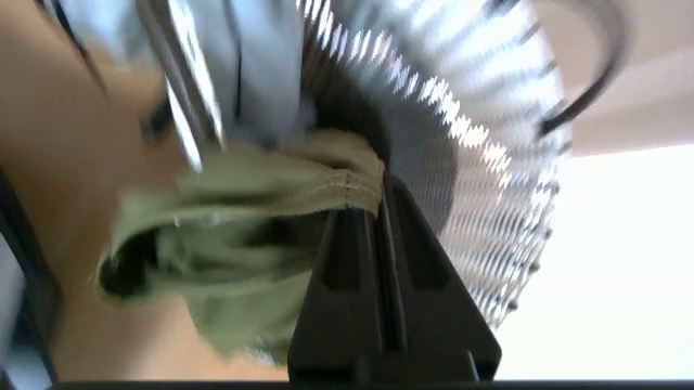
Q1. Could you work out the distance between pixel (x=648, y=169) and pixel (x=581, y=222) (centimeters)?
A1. 16.0 centimeters.

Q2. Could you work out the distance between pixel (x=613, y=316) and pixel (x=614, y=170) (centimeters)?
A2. 30.7 centimeters.

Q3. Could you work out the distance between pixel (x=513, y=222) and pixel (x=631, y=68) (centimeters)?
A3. 47.0 centimeters.

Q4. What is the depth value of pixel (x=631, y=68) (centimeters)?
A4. 61.5 centimeters.

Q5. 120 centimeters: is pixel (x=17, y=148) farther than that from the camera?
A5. No.

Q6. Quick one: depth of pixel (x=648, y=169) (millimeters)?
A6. 684 millimeters.

